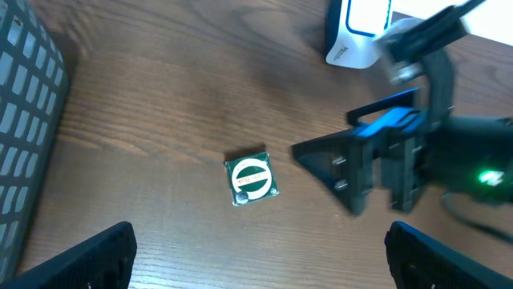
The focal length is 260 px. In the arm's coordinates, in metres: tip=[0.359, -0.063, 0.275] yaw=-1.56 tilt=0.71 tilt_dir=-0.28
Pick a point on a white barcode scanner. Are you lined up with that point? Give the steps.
White barcode scanner: pixel (358, 19)
Where the gripper would land, going straight down: (207, 211)
Offset right in the image ≈ 0.209 m
Offset up in the image ≈ 0.290 m
Image right, in the arm's axes = (cos(yaw), sin(yaw)) = (cos(-1.56), sin(-1.56)) = (0.011, -1.000)
Image up, in the arm's axes = (-sin(yaw), cos(yaw)) = (1.000, 0.011)
Move = offset right × image right + offset up × image up = 0.209 × (0.011, -1.000) + 0.290 × (1.000, 0.011) = (0.292, -0.206) m
New position = tip + move = (0.359, -0.063) + (0.292, -0.206) = (0.651, -0.269) m
Length of the move = √(0.292² + (-0.206)²) = 0.357 m
Lined up (within 0.02 m)? 0.357 ≥ 0.02, so no
